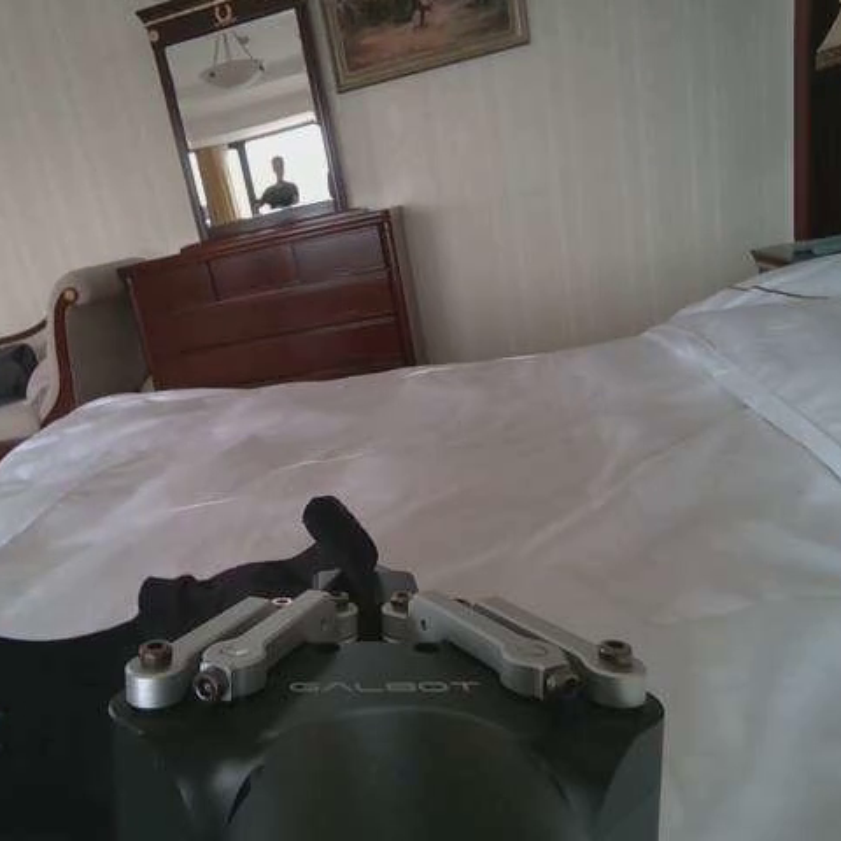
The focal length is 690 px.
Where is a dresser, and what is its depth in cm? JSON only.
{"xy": [302, 298], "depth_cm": 275.8}
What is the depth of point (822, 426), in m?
0.605
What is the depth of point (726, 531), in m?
0.540
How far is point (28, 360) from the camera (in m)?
3.158
